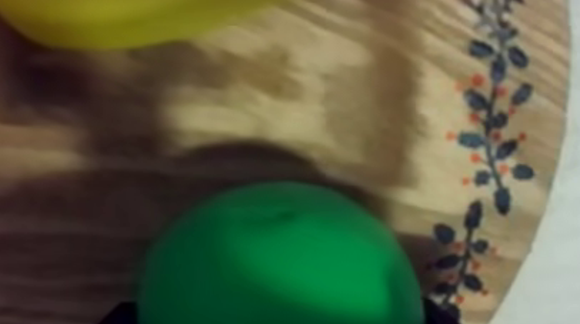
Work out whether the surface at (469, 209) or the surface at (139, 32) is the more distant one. surface at (469, 209)
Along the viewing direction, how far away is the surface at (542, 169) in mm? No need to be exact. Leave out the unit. 159
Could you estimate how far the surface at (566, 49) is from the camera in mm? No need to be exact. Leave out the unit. 148
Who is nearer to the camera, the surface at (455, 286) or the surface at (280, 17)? surface at (280, 17)
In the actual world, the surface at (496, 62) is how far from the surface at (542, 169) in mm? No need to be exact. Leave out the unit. 37
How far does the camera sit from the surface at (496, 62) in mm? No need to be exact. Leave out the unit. 148
